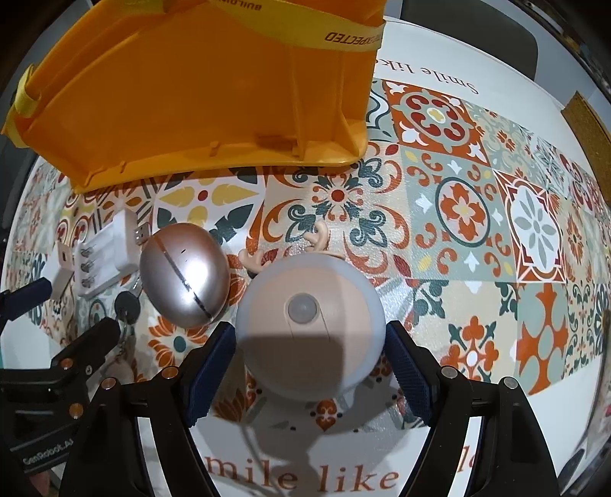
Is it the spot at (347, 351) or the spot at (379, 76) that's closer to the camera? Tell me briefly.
the spot at (347, 351)
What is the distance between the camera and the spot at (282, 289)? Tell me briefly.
About 9.8 centimeters from the camera.
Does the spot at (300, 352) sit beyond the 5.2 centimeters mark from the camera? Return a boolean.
True
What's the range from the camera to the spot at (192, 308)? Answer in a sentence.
The depth is 10.5 centimeters.
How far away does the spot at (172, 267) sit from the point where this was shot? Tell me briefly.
Around 10.6 centimeters.
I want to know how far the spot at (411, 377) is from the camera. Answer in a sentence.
The camera is 7.3 centimeters from the spot at (411, 377).
